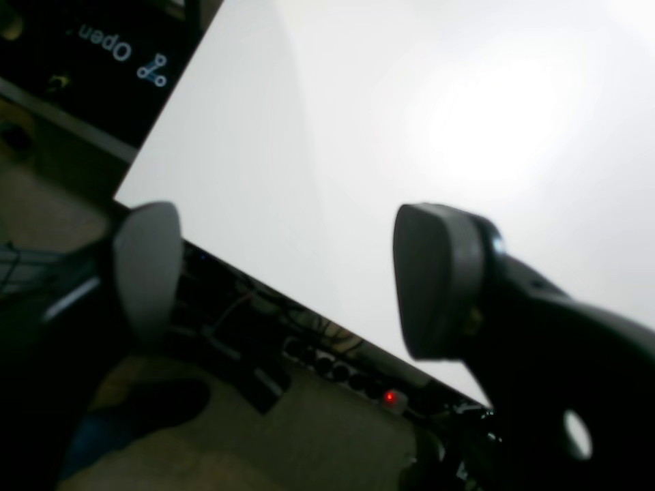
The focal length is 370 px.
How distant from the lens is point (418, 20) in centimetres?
25.4

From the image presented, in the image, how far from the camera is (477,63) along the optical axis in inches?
9.72

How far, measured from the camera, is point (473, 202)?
0.770 feet

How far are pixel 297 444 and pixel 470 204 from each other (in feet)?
3.064

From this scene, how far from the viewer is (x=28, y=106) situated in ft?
2.383

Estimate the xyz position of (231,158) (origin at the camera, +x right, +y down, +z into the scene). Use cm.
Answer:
(-6.6, -5.9, 24.7)

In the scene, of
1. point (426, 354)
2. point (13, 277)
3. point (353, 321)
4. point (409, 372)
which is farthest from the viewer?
point (409, 372)

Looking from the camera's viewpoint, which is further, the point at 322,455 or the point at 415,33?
the point at 322,455

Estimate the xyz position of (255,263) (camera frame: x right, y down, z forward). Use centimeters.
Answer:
(-4.7, 1.2, 23.7)

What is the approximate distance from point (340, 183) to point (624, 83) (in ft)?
0.587

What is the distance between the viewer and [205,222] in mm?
242

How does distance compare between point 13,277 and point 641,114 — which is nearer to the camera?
point 641,114

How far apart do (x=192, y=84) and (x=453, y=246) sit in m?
0.245

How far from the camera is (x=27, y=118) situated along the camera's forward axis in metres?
1.113

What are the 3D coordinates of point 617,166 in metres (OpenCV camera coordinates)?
(0.168, -0.046, 0.232)

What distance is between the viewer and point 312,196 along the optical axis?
24.1 centimetres

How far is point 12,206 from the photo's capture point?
107.2 centimetres

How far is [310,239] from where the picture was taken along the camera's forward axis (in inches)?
9.35

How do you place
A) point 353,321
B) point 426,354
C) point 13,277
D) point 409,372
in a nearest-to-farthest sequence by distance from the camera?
point 426,354 → point 353,321 → point 13,277 → point 409,372

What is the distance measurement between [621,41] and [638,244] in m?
0.126

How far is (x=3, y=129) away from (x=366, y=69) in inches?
52.55

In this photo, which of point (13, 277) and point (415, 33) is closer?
point (415, 33)

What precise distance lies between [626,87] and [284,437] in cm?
99.7
